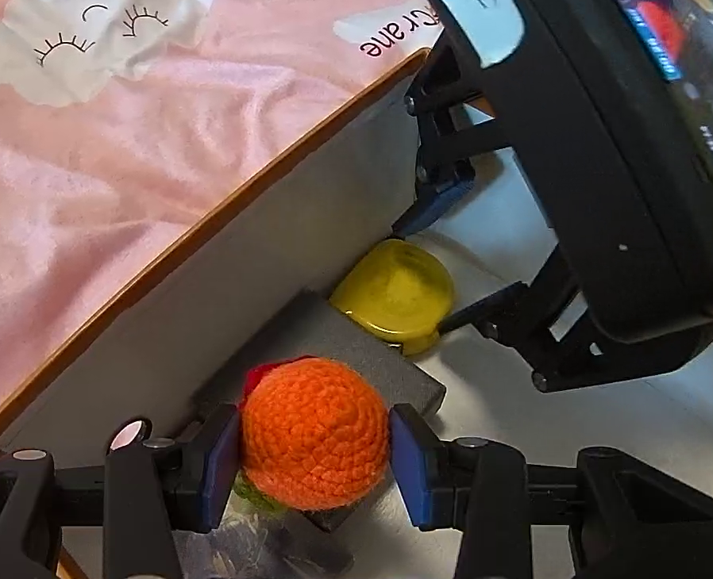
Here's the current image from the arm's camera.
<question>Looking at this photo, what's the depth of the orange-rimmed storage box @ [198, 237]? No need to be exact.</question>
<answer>18 cm.</answer>
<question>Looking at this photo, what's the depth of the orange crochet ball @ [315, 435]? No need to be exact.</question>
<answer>13 cm.</answer>
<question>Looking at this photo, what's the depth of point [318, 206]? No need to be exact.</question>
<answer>22 cm.</answer>
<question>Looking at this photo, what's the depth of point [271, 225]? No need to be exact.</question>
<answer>20 cm.</answer>
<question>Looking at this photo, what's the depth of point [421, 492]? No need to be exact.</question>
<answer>10 cm.</answer>
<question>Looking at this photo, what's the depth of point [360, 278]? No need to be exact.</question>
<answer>27 cm.</answer>
